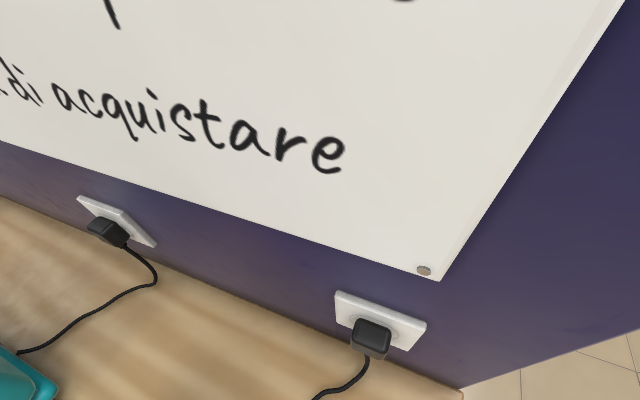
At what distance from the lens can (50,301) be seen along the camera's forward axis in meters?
0.46

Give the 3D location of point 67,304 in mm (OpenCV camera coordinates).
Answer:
(-428, 177, 457)

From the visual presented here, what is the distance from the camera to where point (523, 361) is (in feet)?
0.72

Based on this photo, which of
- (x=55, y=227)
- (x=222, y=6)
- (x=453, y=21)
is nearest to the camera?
(x=453, y=21)

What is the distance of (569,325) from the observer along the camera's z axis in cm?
15.9

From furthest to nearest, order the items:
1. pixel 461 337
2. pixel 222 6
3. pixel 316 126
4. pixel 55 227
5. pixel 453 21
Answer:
pixel 55 227 > pixel 461 337 > pixel 316 126 > pixel 222 6 > pixel 453 21

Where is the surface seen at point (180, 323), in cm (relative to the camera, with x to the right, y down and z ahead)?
(-21.9, 19.4, 42.5)

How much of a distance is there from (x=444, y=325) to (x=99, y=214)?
44.4 centimetres

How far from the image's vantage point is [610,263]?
0.12 meters

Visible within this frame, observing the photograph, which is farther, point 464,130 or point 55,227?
point 55,227

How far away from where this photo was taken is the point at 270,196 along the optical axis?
0.17 meters

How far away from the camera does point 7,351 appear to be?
0.40 m

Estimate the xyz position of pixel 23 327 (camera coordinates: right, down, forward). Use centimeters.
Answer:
(-48.0, 20.7, 43.7)

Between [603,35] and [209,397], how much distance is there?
47.5 centimetres

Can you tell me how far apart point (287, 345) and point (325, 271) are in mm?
221

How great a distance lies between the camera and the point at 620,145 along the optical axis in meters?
0.08

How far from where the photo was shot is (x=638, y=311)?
130 mm

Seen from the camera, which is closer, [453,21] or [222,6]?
[453,21]

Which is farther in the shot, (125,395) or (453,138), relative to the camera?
(125,395)

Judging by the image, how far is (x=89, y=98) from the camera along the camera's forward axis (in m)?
0.16

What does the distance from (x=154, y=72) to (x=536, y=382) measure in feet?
4.97

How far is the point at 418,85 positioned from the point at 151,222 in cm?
35.5

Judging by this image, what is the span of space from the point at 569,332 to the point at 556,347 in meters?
0.03
